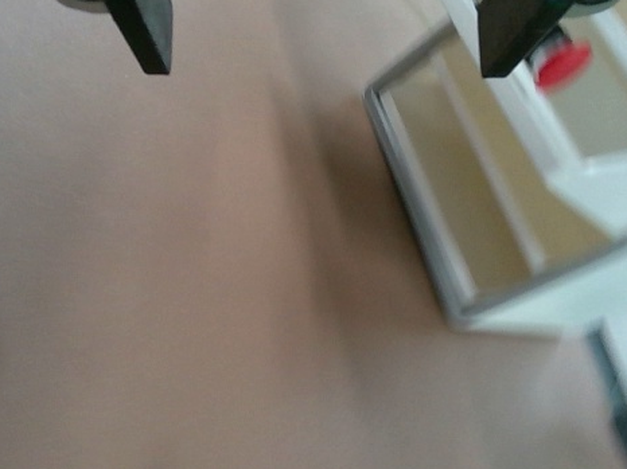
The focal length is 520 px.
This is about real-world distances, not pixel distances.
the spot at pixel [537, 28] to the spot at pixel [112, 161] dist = 0.21 m
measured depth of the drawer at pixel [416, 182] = 0.52 m
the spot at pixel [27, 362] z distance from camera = 0.19 m
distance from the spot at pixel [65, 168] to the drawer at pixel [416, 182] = 0.36 m
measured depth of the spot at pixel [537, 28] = 0.12 m
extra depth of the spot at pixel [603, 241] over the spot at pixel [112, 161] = 0.14 m
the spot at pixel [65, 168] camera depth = 0.24 m
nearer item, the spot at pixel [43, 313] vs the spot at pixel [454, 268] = The spot at pixel [43, 313]
